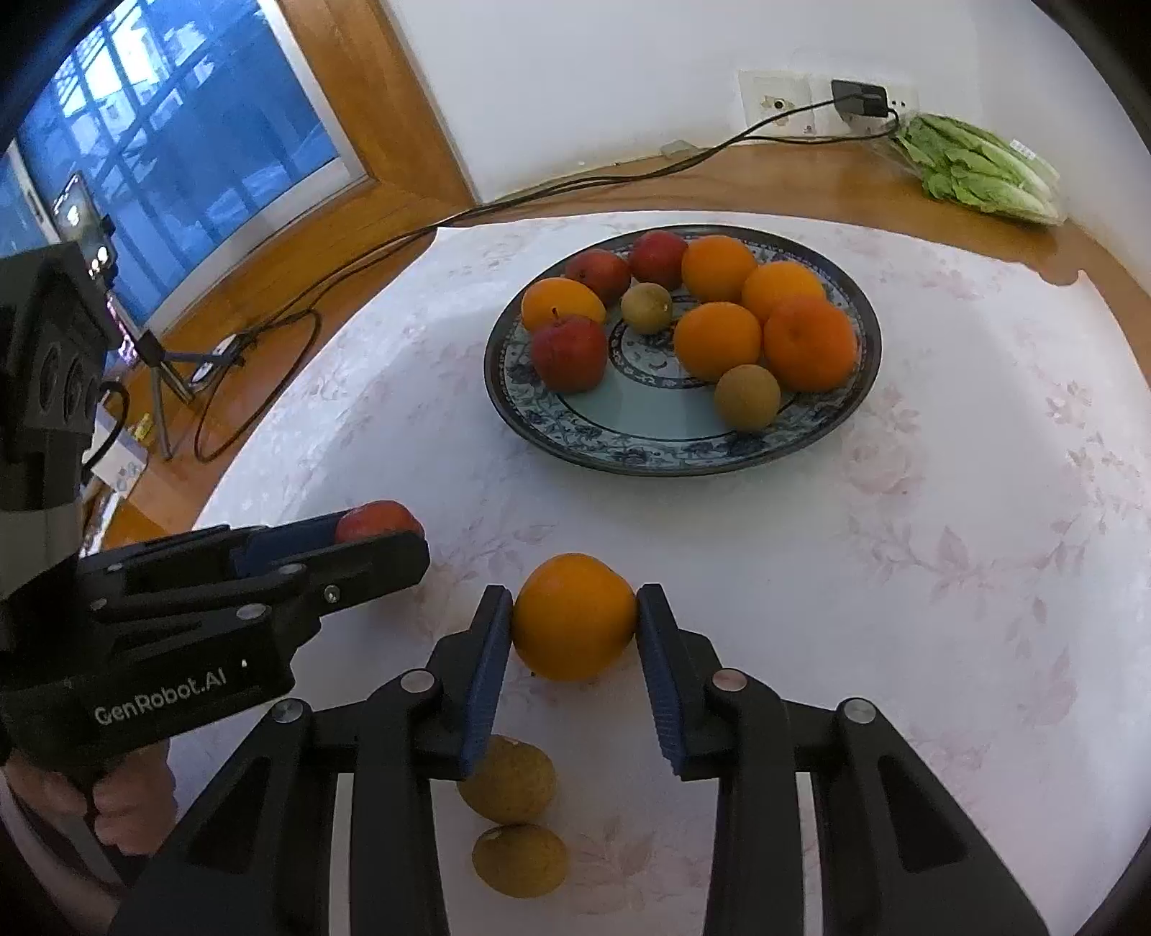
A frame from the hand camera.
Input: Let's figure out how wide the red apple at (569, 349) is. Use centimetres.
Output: It measures about 3 cm.
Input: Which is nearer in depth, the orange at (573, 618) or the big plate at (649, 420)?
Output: The orange is closest.
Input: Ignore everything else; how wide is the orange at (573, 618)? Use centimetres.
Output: Just about 3 cm.
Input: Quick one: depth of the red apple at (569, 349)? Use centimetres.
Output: About 16 cm.
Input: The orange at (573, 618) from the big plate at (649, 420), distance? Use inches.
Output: Approximately 3 in.
